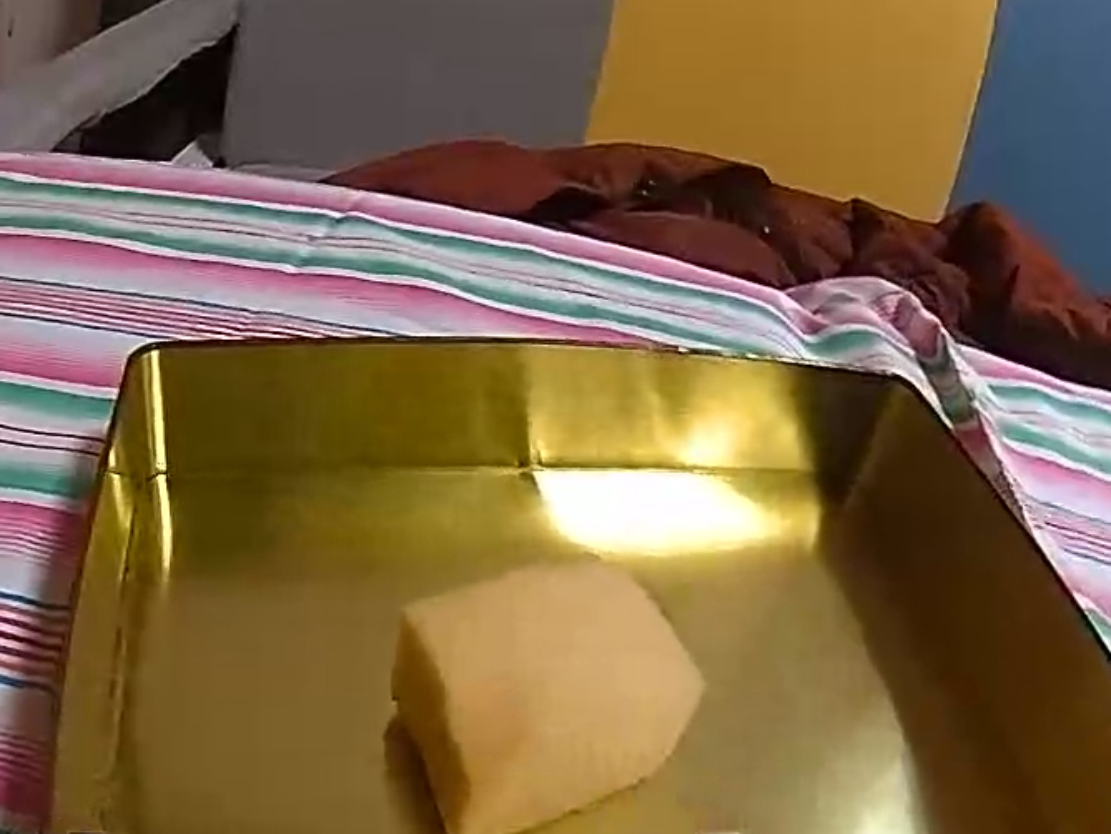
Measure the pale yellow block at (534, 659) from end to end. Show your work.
Real size ≈ 6.1 cm
Edge pixels: (500, 576), (592, 801)
Apparent size = √((592 − 500)² + (801 − 576)²) = 243 px
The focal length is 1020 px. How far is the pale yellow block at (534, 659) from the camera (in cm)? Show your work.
Distance from the camera = focal length × real size ÷ apparent size = 1020 × 6.1 ÷ 243 = 25.6 cm
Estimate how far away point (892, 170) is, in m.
0.880
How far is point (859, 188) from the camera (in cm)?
89.7
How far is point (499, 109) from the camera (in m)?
0.945
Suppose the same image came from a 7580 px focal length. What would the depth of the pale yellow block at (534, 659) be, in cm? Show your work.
Distance from the camera = focal length × real size ÷ apparent size = 7580 × 6.1 ÷ 243 = 190.3 cm
